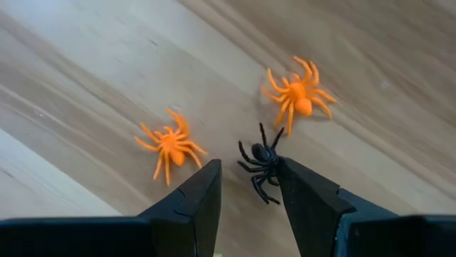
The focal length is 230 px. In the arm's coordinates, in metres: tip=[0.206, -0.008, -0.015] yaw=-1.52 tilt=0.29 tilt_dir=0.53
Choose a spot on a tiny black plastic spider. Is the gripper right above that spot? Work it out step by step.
Tiny black plastic spider: pixel (263, 153)
Where the gripper would land: (254, 167)
Gap right in the image: about 0.004 m
Gap up in the image: about 0.007 m
Image right, in the arm's axes = (cos(yaw), sin(yaw)) = (cos(-1.52), sin(-1.52)) = (0.051, -0.999)
Image up, in the arm's axes = (-sin(yaw), cos(yaw)) = (0.999, 0.051)
Move = gap right * image right + gap up * image up = 0.004 * (0.051, -0.999) + 0.007 * (0.999, 0.051) = (0.007, -0.004) m
Goal = tip + move = (0.206, -0.008) + (0.007, -0.004) = (0.213, -0.012) m
Distance to move = sqrt(0.007^2 + (-0.004)^2) = 0.008 m
Lined up (within 0.02 m)? 0.008 < 0.02, so yes
